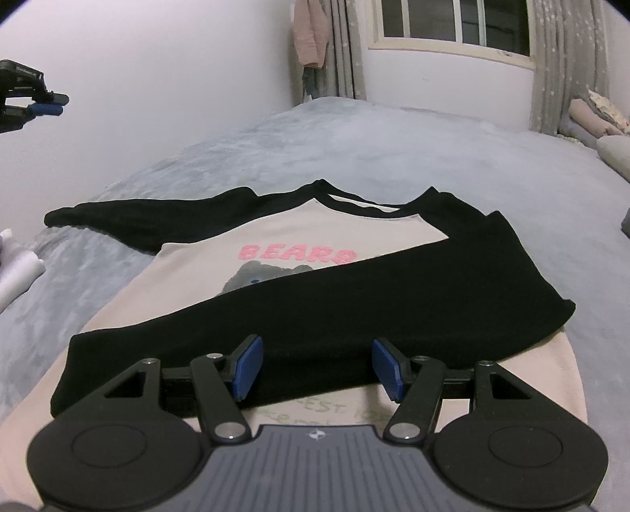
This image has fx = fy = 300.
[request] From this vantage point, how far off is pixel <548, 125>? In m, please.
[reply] 1.57 metres.
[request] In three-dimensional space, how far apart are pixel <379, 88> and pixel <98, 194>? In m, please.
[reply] 2.30 metres.
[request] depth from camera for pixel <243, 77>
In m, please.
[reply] 1.69 metres.
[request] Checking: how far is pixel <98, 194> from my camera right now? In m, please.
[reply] 0.48 metres.
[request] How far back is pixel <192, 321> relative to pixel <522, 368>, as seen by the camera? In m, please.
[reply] 0.06 metres.
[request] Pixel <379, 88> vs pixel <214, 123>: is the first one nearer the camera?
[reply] No.
